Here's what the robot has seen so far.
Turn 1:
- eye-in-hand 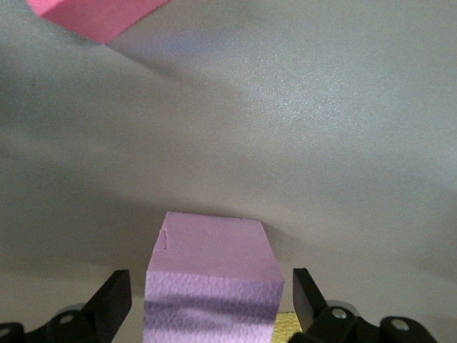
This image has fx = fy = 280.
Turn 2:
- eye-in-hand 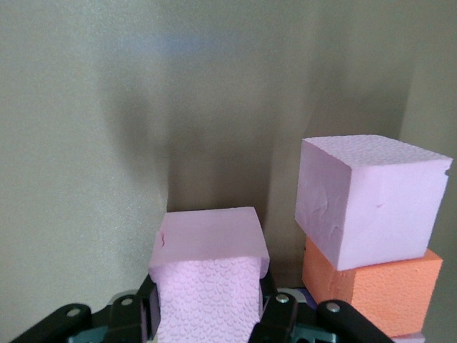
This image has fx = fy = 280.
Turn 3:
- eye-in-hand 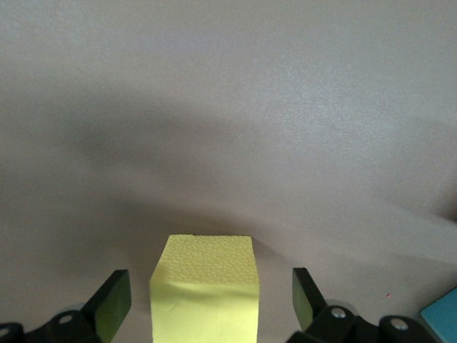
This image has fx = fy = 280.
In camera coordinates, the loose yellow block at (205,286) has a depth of 14.7 cm.
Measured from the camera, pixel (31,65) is 17.9 cm away.
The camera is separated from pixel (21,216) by 19.9 cm.
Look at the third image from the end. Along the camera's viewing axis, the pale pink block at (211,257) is 13.0 cm out.
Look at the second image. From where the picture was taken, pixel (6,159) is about 15.9 cm away.
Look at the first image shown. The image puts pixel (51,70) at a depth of 14.5 cm.
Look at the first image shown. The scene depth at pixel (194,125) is 16.0 cm.
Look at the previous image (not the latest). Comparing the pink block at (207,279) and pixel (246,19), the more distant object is pixel (246,19).
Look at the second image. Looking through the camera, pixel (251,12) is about 15.6 cm away.
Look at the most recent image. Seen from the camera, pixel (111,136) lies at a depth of 18.8 cm.
